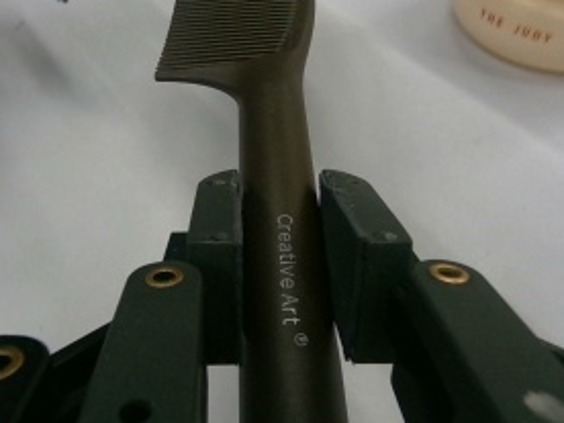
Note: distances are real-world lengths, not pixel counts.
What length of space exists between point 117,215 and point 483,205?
14.2cm

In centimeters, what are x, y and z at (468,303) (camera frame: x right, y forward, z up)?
(2.7, 6.5, -1.3)

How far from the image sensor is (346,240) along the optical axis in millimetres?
79

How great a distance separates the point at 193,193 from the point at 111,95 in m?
0.08

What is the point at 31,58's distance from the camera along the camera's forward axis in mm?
248

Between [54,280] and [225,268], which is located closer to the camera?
[225,268]

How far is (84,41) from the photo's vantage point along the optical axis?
25.3 centimetres

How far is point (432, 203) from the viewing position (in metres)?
0.17

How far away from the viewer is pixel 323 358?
7.5cm

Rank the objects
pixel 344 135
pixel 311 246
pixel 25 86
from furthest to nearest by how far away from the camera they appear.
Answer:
pixel 25 86, pixel 344 135, pixel 311 246

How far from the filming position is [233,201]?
8.5 centimetres

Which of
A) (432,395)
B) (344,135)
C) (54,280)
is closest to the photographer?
(432,395)

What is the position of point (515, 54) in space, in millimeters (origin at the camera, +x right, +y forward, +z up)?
(101, 200, 68)

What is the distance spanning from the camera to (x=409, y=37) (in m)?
0.23

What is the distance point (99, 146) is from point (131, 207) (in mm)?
44

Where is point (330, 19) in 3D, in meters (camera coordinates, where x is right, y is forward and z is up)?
(0.026, 0.245, 0.104)

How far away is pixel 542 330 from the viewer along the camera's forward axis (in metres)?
0.14

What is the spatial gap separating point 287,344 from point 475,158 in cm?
13.9

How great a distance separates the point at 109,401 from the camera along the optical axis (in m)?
0.05

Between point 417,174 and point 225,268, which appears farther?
point 417,174

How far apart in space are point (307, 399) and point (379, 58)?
7.48 inches

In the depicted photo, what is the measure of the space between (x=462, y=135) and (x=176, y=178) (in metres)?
0.12

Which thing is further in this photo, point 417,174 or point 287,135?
point 417,174
